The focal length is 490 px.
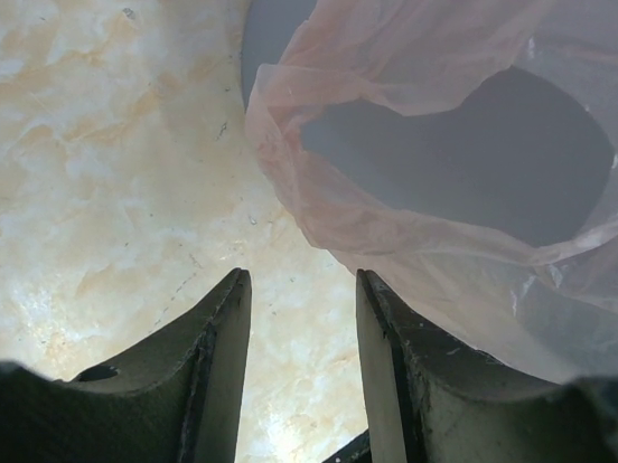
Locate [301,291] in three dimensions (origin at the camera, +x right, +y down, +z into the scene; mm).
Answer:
(-5, 36, 297)

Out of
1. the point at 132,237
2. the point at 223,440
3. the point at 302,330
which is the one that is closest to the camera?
the point at 223,440

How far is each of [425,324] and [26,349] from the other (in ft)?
0.634

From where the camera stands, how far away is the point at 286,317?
29.4cm

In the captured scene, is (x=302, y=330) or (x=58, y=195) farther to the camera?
(x=302, y=330)

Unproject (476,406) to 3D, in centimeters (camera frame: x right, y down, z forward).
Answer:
(1.5, 1.6, 4.5)

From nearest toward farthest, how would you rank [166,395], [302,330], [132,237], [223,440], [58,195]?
[166,395] → [223,440] → [58,195] → [132,237] → [302,330]

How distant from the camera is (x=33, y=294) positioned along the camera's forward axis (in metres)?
0.214

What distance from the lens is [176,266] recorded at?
24.9 cm

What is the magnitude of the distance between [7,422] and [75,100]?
20.8cm

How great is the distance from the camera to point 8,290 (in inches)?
8.17

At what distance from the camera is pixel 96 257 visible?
22.6 cm

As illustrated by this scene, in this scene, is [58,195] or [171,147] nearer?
[58,195]

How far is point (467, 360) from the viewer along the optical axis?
0.080 m

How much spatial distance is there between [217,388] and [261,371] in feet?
0.676

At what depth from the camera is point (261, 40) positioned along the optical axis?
24.6 centimetres

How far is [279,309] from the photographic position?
0.951ft

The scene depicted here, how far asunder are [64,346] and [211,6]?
179mm

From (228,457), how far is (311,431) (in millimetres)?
227

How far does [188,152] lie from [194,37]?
57mm

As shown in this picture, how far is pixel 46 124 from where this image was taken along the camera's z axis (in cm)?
20.5

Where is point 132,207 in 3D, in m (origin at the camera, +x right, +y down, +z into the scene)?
(-0.085, -0.012, 0.232)
